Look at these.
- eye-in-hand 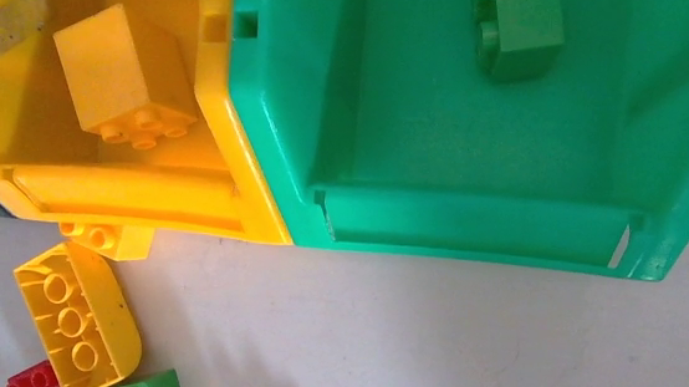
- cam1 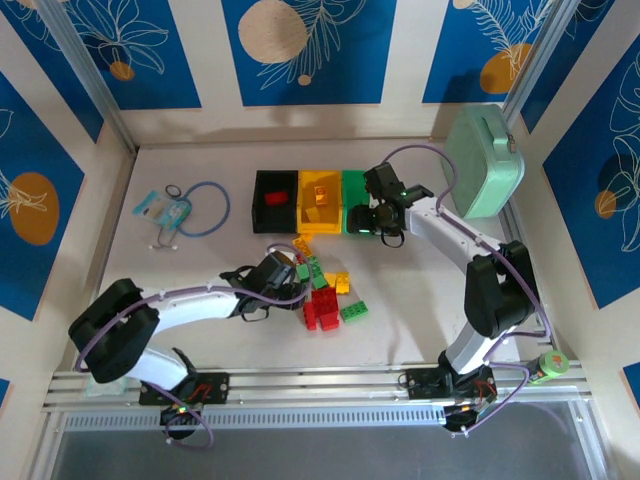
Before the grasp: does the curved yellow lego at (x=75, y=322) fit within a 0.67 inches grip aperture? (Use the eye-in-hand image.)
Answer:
no
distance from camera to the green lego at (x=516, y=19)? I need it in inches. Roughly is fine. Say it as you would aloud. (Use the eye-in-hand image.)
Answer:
six inches
